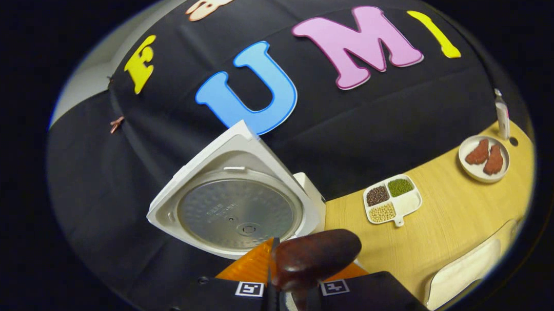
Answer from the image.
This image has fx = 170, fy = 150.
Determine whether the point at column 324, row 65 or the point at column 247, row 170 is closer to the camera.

the point at column 247, row 170

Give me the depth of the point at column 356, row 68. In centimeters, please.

roughly 37.6 cm

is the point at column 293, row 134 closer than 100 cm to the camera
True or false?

true

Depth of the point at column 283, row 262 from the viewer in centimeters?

roughly 6.9 cm

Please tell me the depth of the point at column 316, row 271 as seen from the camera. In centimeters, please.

roughly 6.1 cm

